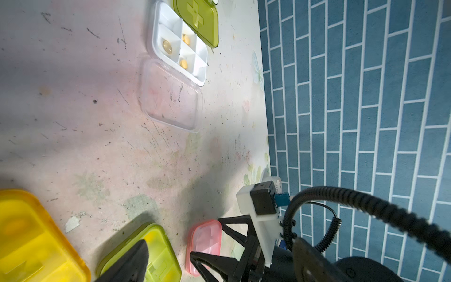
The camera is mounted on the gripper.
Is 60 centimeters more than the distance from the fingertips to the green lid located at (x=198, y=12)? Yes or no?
yes
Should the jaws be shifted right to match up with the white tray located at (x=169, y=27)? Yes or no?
no
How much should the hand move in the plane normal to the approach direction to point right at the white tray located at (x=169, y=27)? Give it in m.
left by 0.070 meters / up by 0.132 meters
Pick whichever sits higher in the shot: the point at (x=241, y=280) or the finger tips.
the finger tips
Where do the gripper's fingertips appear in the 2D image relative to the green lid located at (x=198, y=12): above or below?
below
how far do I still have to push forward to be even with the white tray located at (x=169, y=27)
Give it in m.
around 0.205 meters
